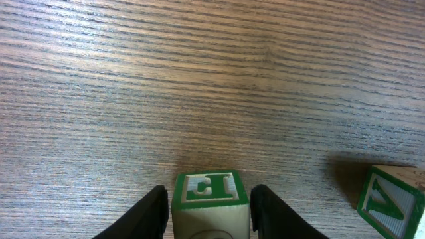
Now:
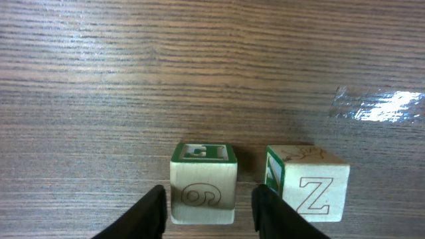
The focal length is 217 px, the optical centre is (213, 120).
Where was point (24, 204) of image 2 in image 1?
[93, 217]
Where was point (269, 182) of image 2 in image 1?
[376, 207]
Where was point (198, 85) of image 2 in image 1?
[311, 95]
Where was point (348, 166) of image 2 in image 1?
out of view
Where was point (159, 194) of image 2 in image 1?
on the gripper
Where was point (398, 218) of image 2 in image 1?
out of view
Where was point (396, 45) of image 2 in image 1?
out of view
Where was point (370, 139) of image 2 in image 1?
out of view
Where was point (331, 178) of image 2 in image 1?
out of view
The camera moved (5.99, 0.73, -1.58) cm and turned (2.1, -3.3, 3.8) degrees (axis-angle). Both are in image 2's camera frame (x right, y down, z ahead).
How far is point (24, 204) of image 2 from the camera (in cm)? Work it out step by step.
In image 1: (93, 217)
Lens distortion: small
Corrected for the turn = (93, 217) rotated by (-2.1, 3.3, -3.8) degrees = (114, 231)
Disparity in x = 114 - 24 = 90 px
Pixels from centre = 114 - 213 = -99 px
Depth = (focal length × move right - pixels from centre × move ahead) / disparity = (217 × 5.99 - (-99) × (-1.58)) / 90 = (1299.83 - 156.42) / 90 = 1143.41 / 90 = 12.7 cm
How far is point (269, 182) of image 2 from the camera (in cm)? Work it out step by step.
In image 1: (376, 207)
Lens distortion: small
Corrected for the turn = (376, 207) rotated by (-2.1, 3.3, -3.8) degrees = (405, 209)
Disparity in x = 405 - 269 = 136 px
Pixels from centre = 405 - 213 = 192 px
Depth = (focal length × move right - pixels from centre × move ahead) / disparity = (217 × 5.99 - 192 × (-1.58)) / 136 = (1299.83 - (-303.36)) / 136 = 1603.19 / 136 = 11.8 cm
